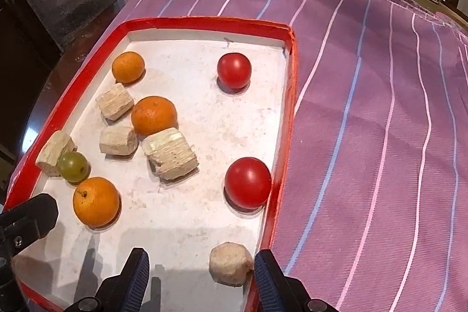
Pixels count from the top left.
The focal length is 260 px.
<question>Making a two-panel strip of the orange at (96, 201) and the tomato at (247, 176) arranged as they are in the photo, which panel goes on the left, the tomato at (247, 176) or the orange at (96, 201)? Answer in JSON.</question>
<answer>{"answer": "the orange"}</answer>
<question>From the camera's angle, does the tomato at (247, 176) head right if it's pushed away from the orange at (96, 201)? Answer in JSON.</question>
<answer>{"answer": "yes"}</answer>
